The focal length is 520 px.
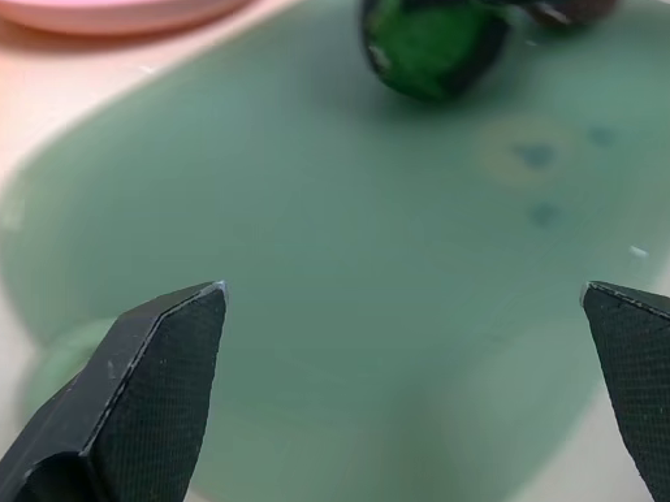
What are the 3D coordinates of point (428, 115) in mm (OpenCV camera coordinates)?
(38, -55, 209)

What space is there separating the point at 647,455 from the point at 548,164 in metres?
0.132

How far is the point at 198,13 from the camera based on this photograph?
0.855ft

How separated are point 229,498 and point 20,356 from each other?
7.6cm

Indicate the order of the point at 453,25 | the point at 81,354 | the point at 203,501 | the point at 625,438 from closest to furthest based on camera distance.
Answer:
the point at 625,438, the point at 203,501, the point at 81,354, the point at 453,25

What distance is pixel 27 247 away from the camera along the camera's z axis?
6.83 inches

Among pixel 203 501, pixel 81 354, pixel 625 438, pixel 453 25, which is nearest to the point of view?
pixel 625 438

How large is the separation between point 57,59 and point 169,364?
235 mm

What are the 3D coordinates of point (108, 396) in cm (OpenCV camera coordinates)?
(-2.7, 1.7, 6.2)

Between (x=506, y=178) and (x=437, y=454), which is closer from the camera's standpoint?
(x=437, y=454)

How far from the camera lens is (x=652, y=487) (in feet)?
0.251

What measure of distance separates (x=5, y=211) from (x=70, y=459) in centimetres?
16.1

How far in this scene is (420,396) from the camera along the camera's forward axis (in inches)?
5.24

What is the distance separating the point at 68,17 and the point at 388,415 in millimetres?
229

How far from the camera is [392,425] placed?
128mm

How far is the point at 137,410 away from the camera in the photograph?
0.066 meters

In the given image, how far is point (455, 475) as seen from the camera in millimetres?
121

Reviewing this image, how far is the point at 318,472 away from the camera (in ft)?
0.399

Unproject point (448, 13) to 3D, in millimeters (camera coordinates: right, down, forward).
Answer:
(39, -82, 175)

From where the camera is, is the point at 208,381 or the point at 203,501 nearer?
the point at 208,381

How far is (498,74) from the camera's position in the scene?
8.84 inches

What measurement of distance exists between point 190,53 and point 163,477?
0.226 meters

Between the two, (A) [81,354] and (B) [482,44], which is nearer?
(A) [81,354]
